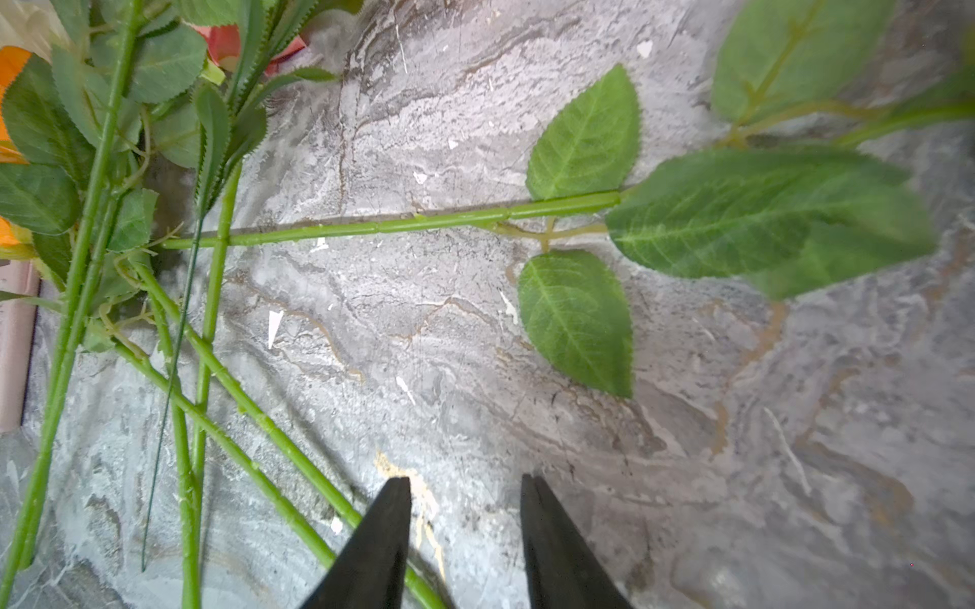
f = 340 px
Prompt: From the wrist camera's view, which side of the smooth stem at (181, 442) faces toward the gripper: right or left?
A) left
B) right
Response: B) right

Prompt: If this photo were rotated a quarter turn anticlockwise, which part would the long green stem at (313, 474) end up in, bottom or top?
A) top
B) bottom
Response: B) bottom

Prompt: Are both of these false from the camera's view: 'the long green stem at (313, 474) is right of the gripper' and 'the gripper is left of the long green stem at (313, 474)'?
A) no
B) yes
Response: B) yes

